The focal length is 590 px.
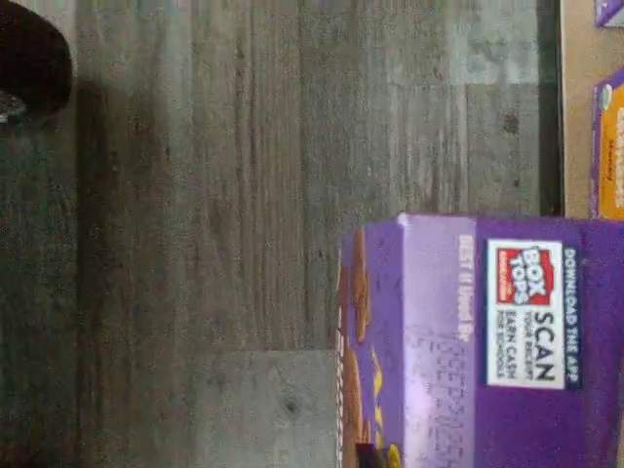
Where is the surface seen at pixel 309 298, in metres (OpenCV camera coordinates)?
(-0.010, 0.051, 0.553)

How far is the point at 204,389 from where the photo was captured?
1.811ft

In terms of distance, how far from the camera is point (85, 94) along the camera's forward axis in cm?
56.3

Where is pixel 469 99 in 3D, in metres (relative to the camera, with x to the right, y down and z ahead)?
(0.141, -0.137, 0.557)

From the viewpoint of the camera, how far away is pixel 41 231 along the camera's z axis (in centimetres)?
56.0

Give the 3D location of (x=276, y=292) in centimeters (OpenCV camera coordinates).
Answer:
(-4.2, 4.5, 55.4)

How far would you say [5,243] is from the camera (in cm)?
56.0

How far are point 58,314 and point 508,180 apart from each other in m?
0.442

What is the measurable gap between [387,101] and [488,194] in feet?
0.425

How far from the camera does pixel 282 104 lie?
1.837 feet

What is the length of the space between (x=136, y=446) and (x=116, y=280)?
155 mm

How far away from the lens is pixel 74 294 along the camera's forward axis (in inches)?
21.94

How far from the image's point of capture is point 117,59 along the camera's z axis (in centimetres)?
56.4

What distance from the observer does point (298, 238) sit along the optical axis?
555 millimetres

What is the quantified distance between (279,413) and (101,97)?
343 mm

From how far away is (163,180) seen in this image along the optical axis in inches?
22.02

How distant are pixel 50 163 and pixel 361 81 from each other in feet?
1.001

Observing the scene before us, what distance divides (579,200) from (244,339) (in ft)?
1.043
